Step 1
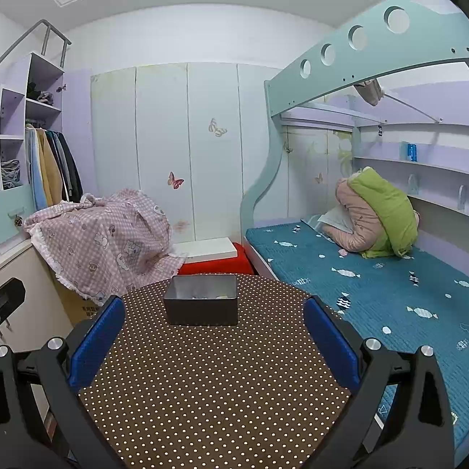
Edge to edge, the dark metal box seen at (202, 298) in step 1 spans 140 mm.
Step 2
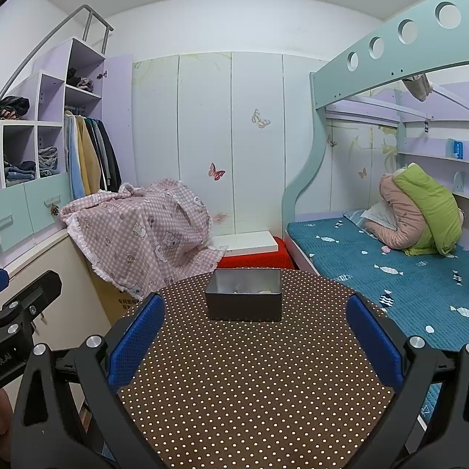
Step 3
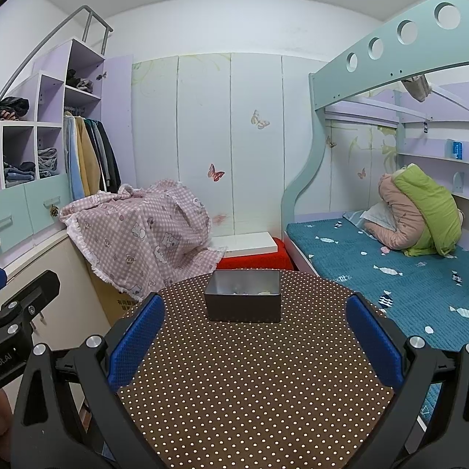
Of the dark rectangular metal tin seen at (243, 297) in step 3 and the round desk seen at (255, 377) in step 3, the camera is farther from the dark rectangular metal tin.
